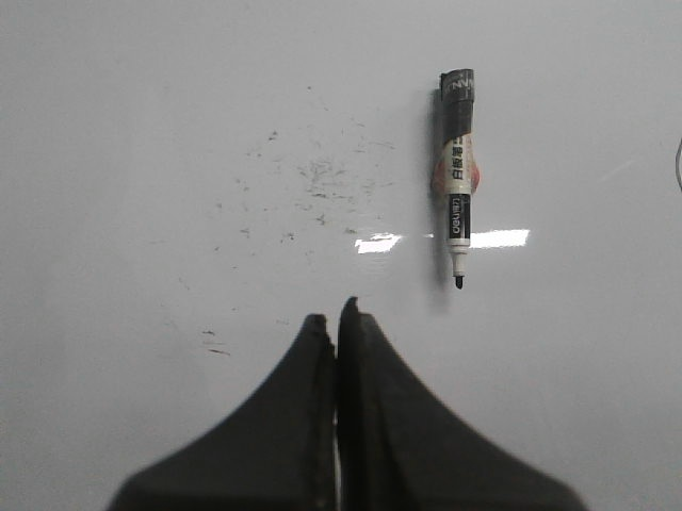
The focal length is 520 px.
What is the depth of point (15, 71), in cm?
34.7
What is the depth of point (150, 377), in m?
0.333
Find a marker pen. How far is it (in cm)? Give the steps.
Pixel: (455, 82)
Opposite edges: (457, 70), (457, 285)
Span in pixels = 285 - 70 = 215 px
Actual span ≈ 13.5 cm
Distance = focal length * actual span / span in pixels = 520 * 13.5 / 215 = 32.7 cm
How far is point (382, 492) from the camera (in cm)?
6.6
